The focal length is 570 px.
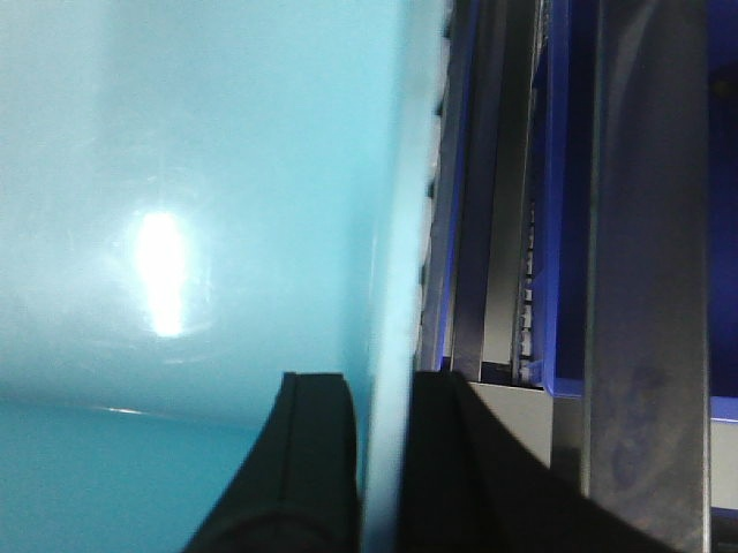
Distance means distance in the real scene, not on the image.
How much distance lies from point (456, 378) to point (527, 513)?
0.04 m

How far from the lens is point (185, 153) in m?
0.17

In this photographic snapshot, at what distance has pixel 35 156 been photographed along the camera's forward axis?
188 millimetres

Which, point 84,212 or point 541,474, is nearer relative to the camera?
point 541,474

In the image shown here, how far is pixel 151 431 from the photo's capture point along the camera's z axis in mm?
175

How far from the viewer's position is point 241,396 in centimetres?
17.8

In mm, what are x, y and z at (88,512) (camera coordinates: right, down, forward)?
(-76, 70, 157)

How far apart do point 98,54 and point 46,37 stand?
0.02 m

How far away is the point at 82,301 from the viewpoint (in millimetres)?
176

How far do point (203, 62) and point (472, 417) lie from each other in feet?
0.49

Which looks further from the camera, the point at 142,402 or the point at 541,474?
the point at 142,402

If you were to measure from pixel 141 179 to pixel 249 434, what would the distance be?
88 mm

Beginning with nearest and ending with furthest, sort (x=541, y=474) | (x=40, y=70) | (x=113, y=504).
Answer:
1. (x=541, y=474)
2. (x=113, y=504)
3. (x=40, y=70)

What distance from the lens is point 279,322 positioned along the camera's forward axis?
0.17 metres

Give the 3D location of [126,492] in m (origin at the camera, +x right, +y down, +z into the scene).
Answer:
(-0.068, 0.066, 0.162)

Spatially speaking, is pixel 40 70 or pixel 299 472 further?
pixel 40 70

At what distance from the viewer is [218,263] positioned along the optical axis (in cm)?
17.1

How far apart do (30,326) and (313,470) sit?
14.5cm

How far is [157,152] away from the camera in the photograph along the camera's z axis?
0.566 feet

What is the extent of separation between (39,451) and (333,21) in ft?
0.55

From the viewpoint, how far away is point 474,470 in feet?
0.27

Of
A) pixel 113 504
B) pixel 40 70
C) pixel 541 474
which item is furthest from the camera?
pixel 40 70

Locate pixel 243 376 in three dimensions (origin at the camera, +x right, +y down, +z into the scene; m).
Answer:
(-0.038, 0.036, 0.175)
